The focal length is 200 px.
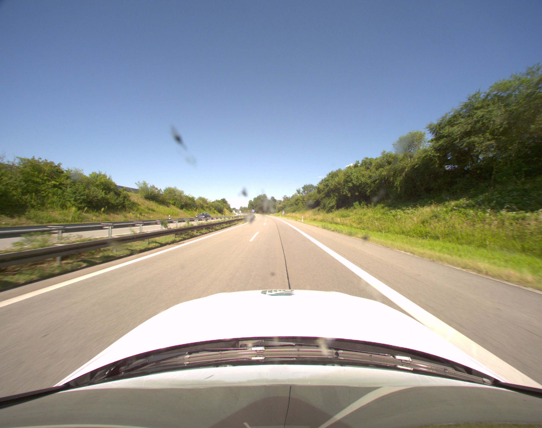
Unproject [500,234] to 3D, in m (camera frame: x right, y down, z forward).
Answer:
(9.48, 0.89, 8.52)

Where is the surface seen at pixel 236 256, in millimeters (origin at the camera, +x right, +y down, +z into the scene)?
(-1418, 1599, 7569)

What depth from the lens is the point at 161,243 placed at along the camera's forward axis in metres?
10.6

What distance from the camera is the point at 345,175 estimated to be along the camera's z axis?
1360 inches

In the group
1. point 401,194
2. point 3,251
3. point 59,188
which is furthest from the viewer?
point 59,188

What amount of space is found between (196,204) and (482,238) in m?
72.3

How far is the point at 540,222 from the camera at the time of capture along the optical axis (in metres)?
7.35

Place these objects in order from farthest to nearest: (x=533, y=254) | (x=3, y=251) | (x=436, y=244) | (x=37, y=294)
(x=436, y=244), (x=533, y=254), (x=3, y=251), (x=37, y=294)

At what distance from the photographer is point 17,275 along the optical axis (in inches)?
192

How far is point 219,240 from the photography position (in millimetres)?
12614

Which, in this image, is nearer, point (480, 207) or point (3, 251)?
point (3, 251)

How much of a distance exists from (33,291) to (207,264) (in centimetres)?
371

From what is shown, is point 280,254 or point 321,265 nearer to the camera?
point 321,265

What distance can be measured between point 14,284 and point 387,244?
12.1m

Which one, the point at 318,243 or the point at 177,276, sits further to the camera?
the point at 318,243

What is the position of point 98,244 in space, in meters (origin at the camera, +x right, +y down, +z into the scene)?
(-5.86, 1.04, 6.72)

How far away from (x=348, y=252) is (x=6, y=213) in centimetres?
2825

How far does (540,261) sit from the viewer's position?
644 centimetres

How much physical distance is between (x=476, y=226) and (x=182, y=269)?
42.3 feet

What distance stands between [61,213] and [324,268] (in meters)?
29.8

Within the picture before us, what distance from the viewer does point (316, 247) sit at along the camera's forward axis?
8.97m

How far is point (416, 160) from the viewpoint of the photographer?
1763 centimetres

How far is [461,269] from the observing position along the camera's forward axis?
204 inches
